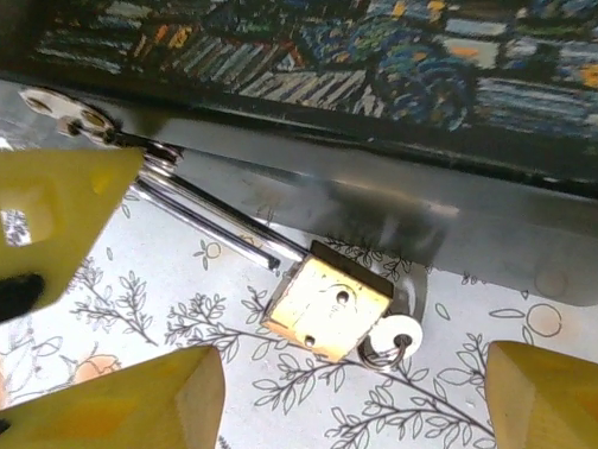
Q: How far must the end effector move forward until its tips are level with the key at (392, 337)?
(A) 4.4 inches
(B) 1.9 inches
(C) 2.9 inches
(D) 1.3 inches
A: (D)
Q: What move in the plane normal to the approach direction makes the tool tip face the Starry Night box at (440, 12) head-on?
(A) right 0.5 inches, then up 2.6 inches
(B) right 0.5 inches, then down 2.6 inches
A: (A)
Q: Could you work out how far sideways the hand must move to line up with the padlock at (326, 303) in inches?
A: left 0.3 inches
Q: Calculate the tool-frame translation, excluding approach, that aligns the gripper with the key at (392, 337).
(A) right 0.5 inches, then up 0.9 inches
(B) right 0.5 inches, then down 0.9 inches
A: (B)
